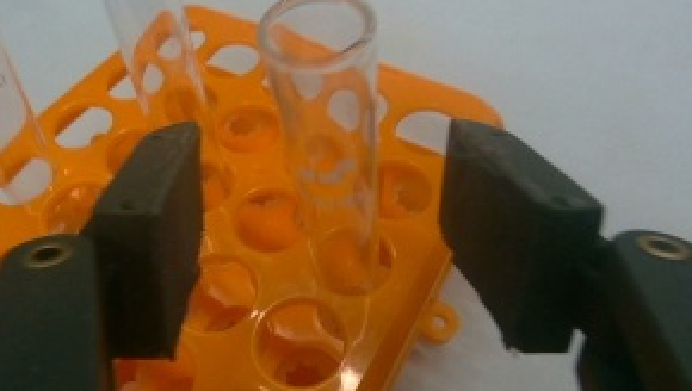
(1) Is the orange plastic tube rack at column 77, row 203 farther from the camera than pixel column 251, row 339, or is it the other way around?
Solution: the orange plastic tube rack at column 77, row 203
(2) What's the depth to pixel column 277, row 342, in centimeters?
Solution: about 11.0 centimeters
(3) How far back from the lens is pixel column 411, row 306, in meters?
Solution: about 0.116 meters
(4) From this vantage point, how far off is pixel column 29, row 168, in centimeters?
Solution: about 12.5 centimeters
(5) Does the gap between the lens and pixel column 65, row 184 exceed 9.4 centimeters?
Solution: yes
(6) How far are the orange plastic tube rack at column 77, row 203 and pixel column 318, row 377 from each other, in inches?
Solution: about 3.1 inches
